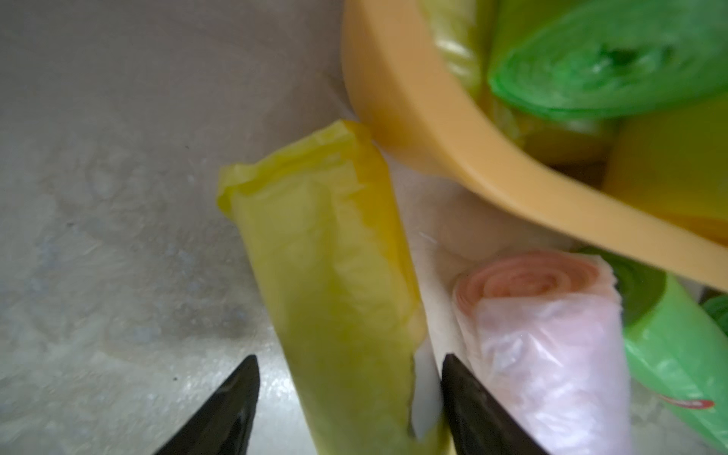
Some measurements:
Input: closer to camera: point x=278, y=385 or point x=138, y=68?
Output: Point x=138, y=68.
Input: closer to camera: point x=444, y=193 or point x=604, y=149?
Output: Point x=604, y=149.
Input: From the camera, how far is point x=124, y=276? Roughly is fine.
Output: About 9 cm.
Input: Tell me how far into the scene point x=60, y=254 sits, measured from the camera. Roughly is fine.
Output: About 9 cm.
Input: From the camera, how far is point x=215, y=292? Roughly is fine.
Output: About 10 cm.
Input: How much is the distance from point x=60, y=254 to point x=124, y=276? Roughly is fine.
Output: About 2 cm.
